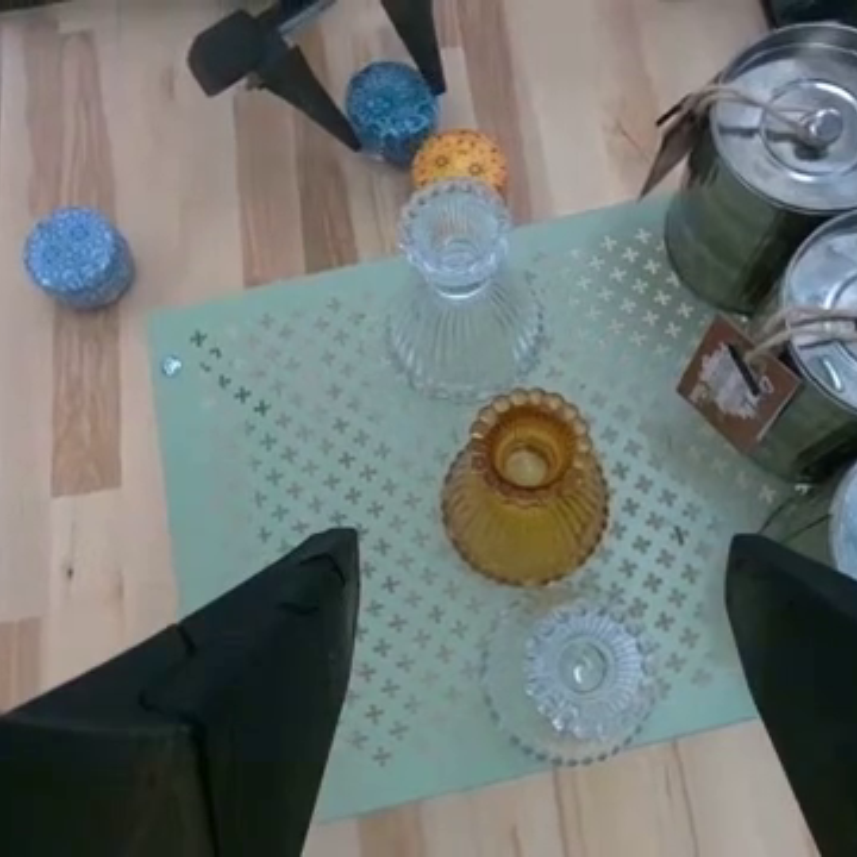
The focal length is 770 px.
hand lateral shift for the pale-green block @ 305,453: left 3.3 inches
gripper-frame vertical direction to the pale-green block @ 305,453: down
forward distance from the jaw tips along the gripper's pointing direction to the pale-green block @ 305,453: 8.4 inches
